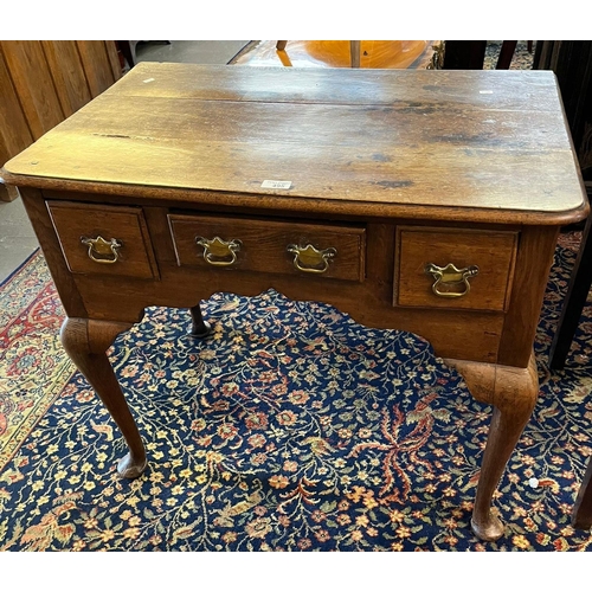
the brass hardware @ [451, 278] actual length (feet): 0.3
